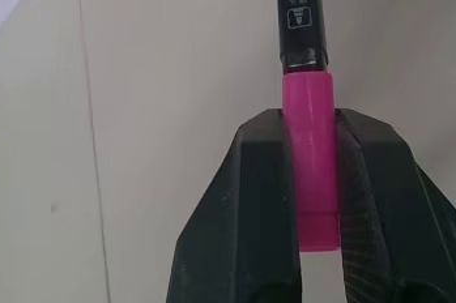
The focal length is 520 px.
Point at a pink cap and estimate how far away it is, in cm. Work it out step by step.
Location: (307, 90)
Edges: (306, 72), (318, 252)
Apparent span = sqrt((318 - 306)^2 + (252 - 72)^2) = 180 px
Actual span: about 3.4 cm
Distance = focal length * actual span / apparent span = 520 * 3.4 / 180 = 9.8 cm
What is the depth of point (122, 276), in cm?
27.0
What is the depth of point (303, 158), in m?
0.092
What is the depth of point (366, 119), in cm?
9.2
